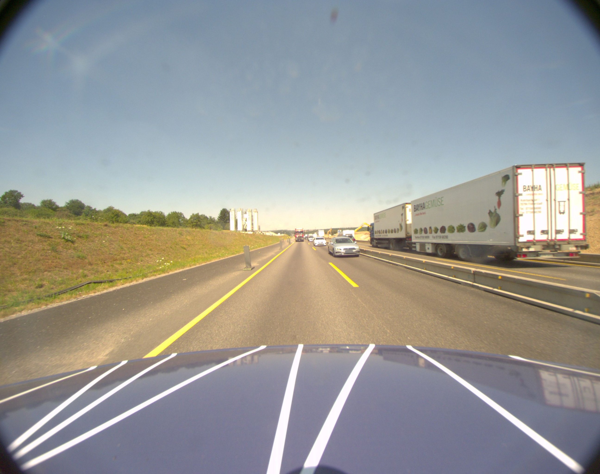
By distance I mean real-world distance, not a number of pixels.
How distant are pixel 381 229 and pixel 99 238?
75.4 ft

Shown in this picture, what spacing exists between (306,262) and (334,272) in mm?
4154

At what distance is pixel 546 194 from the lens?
7.37 meters

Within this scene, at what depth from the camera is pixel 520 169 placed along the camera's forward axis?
7925 mm

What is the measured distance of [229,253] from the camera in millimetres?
24594

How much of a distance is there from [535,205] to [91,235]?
21701 millimetres

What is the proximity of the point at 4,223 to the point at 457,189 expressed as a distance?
21986 millimetres

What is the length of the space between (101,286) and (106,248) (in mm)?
5669

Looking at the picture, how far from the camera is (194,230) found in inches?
1067

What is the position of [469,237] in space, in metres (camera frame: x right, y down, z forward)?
(8.33, -0.09, 10.42)

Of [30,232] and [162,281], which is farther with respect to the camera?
[30,232]

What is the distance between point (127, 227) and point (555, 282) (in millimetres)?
23988

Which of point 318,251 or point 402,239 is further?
point 318,251

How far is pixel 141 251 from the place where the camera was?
1469 centimetres

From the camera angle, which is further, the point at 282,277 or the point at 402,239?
the point at 402,239

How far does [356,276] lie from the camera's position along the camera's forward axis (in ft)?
27.9

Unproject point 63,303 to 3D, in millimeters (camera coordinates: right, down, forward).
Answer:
(-7365, 1977, 6531)

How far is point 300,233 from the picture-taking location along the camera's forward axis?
205 feet

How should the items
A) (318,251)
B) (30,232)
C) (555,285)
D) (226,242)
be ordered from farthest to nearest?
(226,242) > (318,251) > (30,232) > (555,285)

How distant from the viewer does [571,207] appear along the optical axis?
736 cm

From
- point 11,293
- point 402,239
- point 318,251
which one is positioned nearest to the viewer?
point 11,293

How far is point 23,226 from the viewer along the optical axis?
1024cm

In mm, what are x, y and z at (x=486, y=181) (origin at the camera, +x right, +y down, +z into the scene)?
(8259, -2559, 9386)
